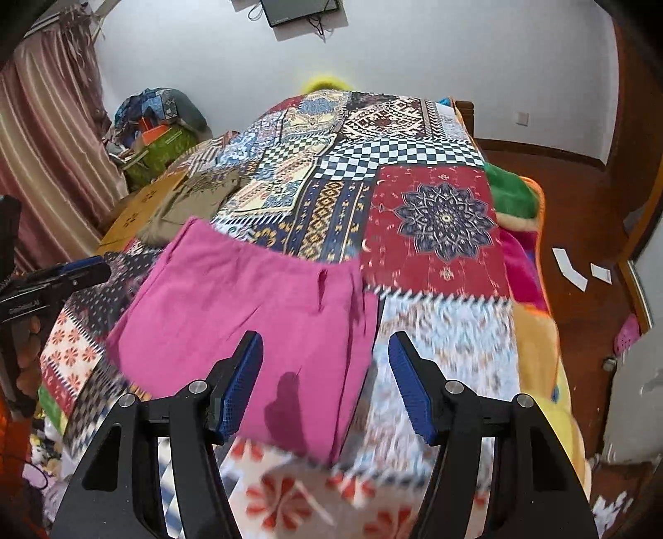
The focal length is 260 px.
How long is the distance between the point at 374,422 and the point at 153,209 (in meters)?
0.877

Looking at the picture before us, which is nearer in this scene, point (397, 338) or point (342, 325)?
point (397, 338)

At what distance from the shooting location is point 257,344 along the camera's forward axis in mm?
106

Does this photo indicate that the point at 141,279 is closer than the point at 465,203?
No

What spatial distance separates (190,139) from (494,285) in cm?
195.1

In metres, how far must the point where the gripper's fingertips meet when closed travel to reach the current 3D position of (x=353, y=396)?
0.043

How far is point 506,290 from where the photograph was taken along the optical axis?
0.656 feet

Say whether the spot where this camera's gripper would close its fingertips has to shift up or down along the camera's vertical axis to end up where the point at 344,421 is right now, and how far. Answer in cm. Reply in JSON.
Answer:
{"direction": "down", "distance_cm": 5.1}

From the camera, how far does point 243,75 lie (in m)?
1.169

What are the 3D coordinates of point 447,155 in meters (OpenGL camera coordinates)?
(0.183, 0.178, -0.320)

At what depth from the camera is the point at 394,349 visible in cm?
10.8

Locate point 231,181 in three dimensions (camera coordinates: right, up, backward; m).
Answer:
(-0.191, 0.190, -0.475)

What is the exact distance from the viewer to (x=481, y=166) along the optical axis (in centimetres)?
29.8

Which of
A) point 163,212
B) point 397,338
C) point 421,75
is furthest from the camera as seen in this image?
point 421,75

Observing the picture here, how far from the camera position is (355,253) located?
0.864 ft

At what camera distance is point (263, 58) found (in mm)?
1076

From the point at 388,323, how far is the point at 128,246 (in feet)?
2.064

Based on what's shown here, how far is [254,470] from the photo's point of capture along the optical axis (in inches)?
4.85

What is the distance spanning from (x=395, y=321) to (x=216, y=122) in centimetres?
186.2

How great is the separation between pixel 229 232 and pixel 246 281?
16.1 cm

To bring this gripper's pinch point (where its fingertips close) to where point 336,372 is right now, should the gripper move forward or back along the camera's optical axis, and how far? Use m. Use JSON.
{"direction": "forward", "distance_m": 0.022}

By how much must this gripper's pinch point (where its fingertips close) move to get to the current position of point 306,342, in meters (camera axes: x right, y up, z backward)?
(-0.013, -0.009, -0.041)

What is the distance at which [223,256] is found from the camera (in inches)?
9.12

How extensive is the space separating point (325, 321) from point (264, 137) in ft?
2.028

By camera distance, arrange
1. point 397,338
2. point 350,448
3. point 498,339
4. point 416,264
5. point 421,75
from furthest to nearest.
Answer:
point 421,75, point 416,264, point 498,339, point 350,448, point 397,338

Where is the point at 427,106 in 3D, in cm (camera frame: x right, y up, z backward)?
(22.9, 37.7, -44.9)

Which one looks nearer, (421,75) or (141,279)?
(141,279)
